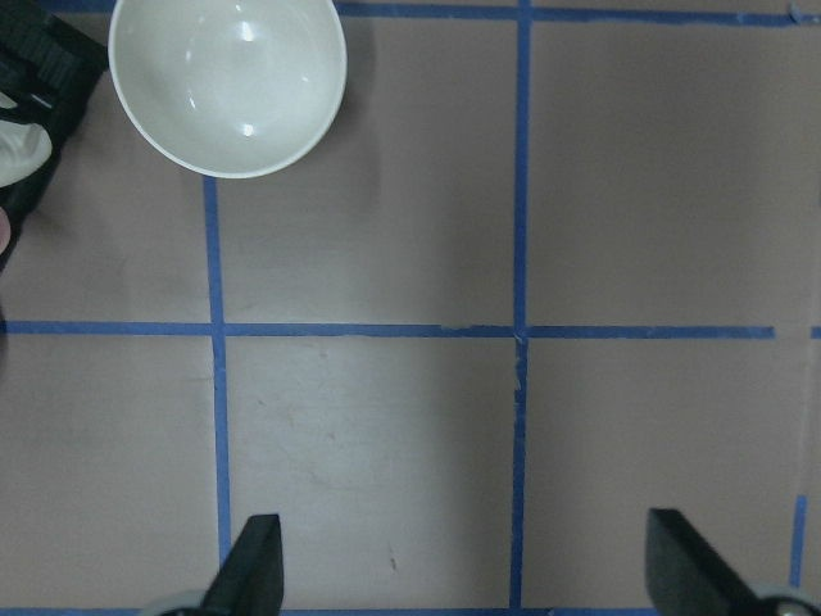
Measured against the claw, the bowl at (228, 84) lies left.
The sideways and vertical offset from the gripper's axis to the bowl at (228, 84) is 15.2 centimetres left and 19.2 centimetres up.
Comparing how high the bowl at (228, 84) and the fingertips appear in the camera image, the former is higher.
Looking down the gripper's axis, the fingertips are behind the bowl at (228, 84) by 30.4 centimetres.
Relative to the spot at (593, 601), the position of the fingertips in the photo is higher.
